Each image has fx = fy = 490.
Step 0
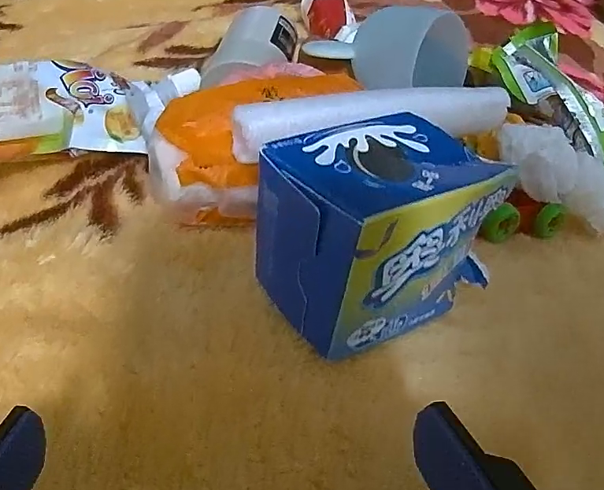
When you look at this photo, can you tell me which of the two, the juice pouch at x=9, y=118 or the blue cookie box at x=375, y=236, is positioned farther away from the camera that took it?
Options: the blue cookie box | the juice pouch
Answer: the juice pouch
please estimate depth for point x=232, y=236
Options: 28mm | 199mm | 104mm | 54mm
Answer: 199mm
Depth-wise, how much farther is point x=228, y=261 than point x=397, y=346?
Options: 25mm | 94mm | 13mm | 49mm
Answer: 25mm
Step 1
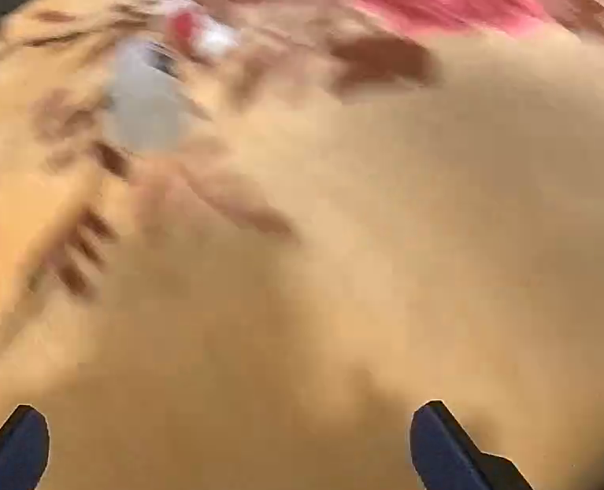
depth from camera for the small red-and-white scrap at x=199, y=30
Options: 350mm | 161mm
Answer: 350mm
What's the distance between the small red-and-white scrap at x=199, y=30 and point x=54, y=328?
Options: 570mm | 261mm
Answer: 261mm
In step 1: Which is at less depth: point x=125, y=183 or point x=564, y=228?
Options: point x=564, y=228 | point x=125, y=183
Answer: point x=564, y=228
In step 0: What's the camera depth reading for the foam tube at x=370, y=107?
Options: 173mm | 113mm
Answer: 173mm
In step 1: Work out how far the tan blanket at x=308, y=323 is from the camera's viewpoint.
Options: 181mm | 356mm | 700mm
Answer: 181mm
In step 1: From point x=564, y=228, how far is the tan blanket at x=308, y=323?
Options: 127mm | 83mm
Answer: 127mm
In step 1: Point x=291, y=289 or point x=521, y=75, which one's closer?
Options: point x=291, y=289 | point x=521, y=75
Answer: point x=291, y=289
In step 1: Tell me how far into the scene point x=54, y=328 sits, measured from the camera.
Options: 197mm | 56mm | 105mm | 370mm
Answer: 197mm
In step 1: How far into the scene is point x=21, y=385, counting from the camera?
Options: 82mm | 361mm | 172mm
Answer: 172mm
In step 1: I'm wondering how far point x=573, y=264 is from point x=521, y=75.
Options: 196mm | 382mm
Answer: 196mm
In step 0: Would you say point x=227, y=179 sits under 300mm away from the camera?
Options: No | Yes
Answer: Yes
